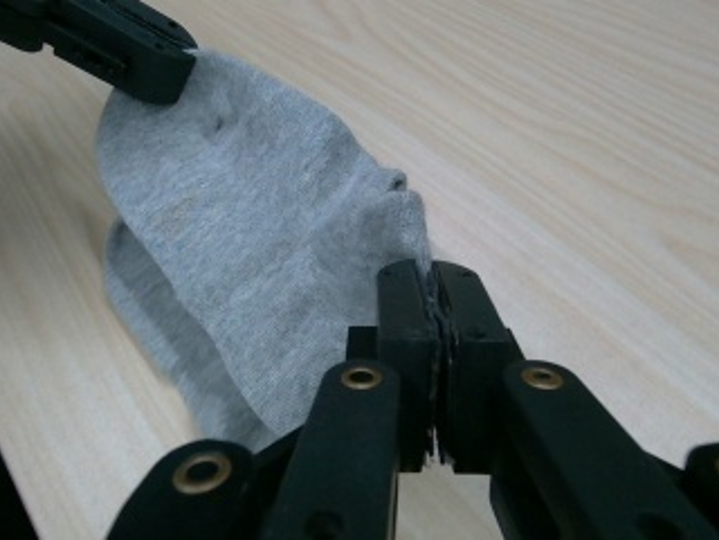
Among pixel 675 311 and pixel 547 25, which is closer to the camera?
pixel 675 311

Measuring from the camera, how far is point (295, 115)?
15.6 centimetres

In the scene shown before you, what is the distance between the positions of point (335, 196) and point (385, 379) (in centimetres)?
8.4

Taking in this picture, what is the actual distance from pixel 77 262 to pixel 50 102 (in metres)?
0.113

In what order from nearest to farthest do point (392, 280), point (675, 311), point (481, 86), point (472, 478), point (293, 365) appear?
1. point (392, 280)
2. point (293, 365)
3. point (472, 478)
4. point (675, 311)
5. point (481, 86)

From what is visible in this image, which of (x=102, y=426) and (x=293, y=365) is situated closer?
(x=293, y=365)

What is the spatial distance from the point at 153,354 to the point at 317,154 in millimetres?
99

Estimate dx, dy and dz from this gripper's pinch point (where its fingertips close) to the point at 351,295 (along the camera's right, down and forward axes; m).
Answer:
(-0.016, -0.002, 0.016)

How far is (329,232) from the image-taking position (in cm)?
13.8

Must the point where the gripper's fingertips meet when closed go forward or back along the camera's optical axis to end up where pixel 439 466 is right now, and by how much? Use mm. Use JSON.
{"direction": "forward", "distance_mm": 47}

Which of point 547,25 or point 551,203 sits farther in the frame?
point 547,25

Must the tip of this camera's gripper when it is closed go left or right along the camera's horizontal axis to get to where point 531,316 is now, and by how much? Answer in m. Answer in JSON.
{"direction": "right", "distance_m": 0.052}

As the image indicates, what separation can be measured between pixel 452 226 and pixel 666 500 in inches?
6.55

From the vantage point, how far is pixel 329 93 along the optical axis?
0.844 ft

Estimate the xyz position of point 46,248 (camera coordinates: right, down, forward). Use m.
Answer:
(-0.137, -0.009, 0.218)

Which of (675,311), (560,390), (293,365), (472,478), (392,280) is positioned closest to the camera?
(560,390)

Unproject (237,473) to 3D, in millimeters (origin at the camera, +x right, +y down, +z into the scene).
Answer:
(-14, 24, 58)

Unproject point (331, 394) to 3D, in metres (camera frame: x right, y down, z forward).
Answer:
(-0.004, 0.017, 0.066)

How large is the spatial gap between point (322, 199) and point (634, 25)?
238mm

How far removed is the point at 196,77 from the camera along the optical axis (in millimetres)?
171

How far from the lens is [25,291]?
20.7 centimetres

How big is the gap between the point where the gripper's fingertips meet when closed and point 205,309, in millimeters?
73

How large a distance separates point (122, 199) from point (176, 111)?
0.119ft

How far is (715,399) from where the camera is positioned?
0.531 feet

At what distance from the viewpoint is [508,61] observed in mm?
260

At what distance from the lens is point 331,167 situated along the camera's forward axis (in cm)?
14.9

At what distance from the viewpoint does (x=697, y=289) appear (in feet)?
0.602
